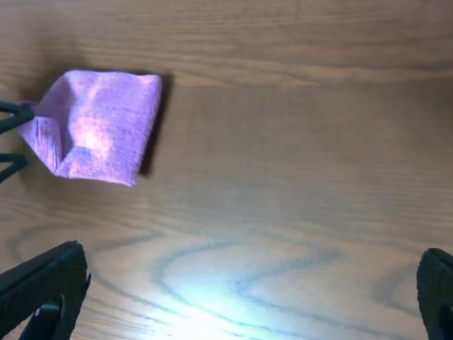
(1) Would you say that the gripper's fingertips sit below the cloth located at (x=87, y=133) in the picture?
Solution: Yes
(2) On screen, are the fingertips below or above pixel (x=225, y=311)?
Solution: Above
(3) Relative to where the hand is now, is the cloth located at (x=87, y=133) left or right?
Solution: Left
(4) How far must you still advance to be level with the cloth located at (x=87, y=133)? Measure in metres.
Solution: 0.300m
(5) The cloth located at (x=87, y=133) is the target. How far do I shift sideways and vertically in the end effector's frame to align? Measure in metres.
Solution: 0.193m left, then 0.080m down
